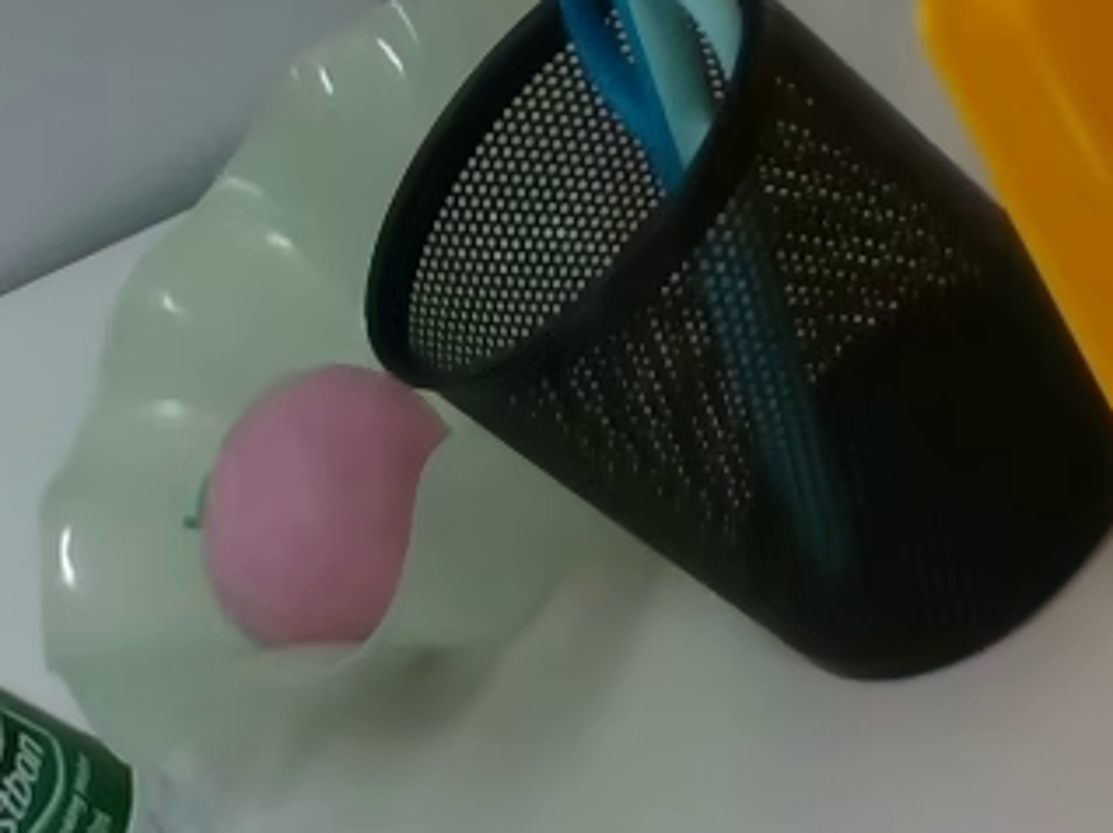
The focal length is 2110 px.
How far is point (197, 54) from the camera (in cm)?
67.1
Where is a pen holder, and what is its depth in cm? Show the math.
Pixel: (929, 404)
Opposite edges: (476, 70), (1025, 619)
Size in the image = sqrt((1025 - 476)^2 + (619 - 70)^2) = 776 px
Real size: about 12.9 cm
Depth = focal length * real size / size in the image = 2110 * 12.9 / 776 = 35.1 cm
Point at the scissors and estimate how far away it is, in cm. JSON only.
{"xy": [663, 1], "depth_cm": 31.5}
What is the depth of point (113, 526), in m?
0.532
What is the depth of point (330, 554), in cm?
45.0
